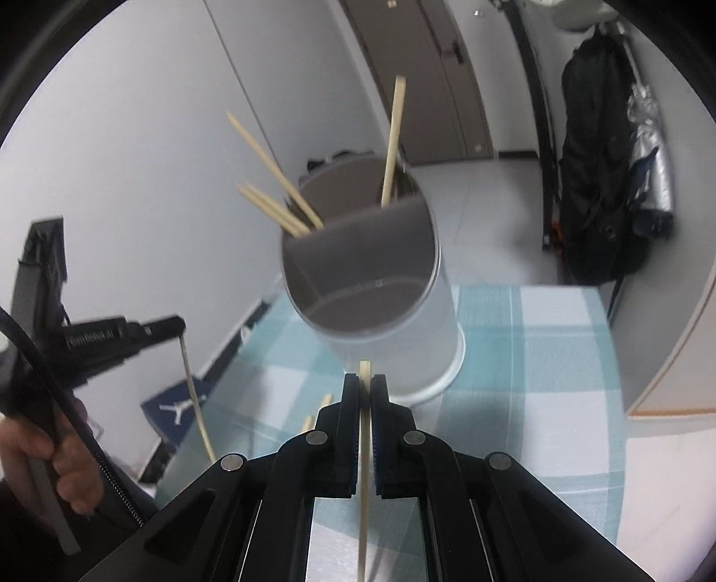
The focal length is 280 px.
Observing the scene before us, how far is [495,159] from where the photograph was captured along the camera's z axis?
74.53 inches

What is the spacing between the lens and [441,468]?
66 mm

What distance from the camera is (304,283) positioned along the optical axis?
196mm

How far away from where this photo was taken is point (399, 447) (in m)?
0.078

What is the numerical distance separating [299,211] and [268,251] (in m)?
1.087

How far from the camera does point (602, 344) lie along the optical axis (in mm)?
185

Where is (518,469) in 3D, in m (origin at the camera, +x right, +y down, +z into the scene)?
(0.044, 0.045, 0.060)

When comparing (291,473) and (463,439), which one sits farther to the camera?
(463,439)

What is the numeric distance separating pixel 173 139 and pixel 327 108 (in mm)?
1128

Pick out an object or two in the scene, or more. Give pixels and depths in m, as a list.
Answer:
- divided white holder [372,287]: 0.174 m
- checked tablecloth [537,358]: 0.210 m

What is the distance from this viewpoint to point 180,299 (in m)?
0.838

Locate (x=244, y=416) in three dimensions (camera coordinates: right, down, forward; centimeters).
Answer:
(-13.7, 11.9, 27.4)

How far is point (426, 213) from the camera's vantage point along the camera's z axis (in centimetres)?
16.3

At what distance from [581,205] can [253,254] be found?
1160mm

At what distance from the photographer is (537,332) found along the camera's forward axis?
228 millimetres

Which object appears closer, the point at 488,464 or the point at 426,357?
the point at 488,464

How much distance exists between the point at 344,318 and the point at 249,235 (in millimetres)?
1089

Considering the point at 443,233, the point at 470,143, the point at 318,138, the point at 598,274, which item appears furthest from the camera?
the point at 470,143
